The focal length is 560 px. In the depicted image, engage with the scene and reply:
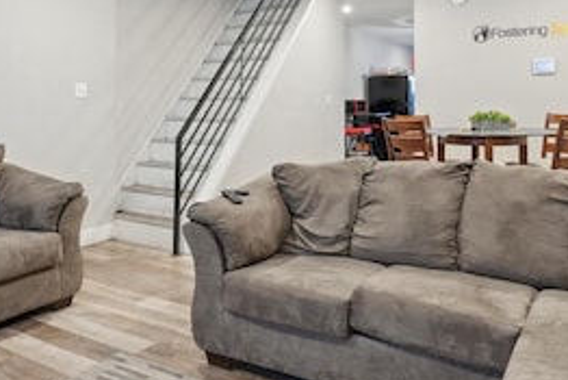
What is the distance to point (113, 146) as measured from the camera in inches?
206

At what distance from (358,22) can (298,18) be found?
3486mm

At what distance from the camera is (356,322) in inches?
96.8

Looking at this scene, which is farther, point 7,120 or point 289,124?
point 289,124

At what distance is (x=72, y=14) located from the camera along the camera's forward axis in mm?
4521

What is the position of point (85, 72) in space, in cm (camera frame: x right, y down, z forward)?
(-180, -106, 476)

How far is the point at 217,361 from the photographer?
287cm

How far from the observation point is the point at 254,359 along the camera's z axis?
2.72 m

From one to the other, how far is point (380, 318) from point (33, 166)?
10.5ft

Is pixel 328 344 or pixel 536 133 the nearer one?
pixel 328 344

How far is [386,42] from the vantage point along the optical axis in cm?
1197

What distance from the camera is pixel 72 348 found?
9.81 ft

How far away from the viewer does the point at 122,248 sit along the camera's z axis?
4.96m

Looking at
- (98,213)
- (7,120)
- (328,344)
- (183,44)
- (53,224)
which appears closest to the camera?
(328,344)

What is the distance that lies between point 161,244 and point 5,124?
1.67 m

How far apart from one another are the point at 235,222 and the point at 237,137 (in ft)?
9.71

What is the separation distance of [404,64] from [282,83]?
7.97 meters

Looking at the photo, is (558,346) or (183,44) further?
(183,44)

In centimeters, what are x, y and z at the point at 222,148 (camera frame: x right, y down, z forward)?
(-64, -44, 554)

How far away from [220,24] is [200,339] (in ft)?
16.1

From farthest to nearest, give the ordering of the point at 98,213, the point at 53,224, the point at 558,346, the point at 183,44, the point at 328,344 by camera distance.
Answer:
the point at 183,44 → the point at 98,213 → the point at 53,224 → the point at 328,344 → the point at 558,346

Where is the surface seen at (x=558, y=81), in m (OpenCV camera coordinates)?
(2.97, -1.24, 6.30)

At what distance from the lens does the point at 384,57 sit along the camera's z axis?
39.5 feet
